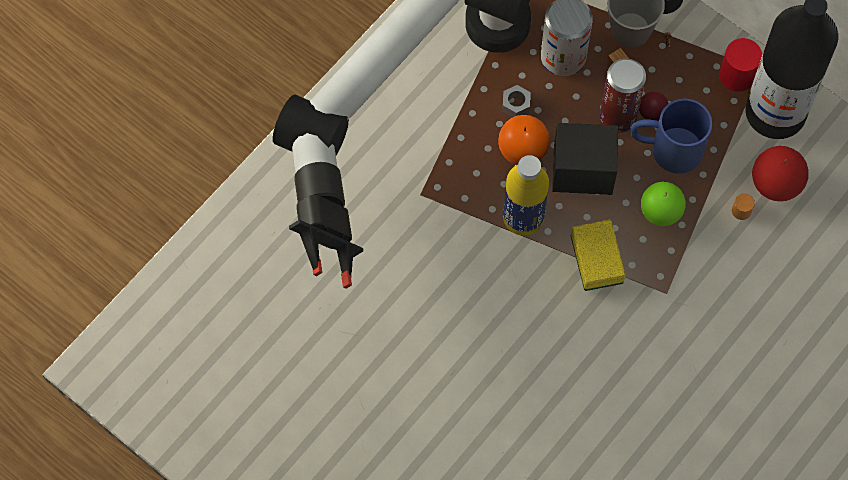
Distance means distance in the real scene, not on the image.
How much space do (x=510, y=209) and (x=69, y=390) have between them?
0.645 meters

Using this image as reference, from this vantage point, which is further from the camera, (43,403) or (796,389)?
(43,403)

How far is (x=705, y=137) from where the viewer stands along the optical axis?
2.702 metres

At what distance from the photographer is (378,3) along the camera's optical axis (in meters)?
3.773

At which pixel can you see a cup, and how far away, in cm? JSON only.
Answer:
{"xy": [634, 20], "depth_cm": 287.0}

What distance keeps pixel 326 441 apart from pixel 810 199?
2.490 feet

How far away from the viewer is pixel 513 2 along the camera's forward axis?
2.741m

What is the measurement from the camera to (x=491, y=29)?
283.0 cm

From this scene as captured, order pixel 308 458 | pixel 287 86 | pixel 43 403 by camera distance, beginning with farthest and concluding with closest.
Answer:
1. pixel 287 86
2. pixel 43 403
3. pixel 308 458

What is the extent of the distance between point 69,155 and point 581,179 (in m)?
1.276

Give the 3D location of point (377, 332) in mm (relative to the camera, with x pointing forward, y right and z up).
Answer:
(2696, -64, -126)

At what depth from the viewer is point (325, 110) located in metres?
2.606

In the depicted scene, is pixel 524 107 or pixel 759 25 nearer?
pixel 524 107

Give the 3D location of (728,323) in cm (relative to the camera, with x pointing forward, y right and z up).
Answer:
(270.1, 41.7, -11.4)

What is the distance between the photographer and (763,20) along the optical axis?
3.505 meters

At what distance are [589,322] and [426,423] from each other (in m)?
0.265

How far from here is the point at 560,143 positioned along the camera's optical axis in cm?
271.3

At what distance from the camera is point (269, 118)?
3.682 m

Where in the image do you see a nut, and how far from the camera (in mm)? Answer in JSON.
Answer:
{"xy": [519, 94], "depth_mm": 2818}
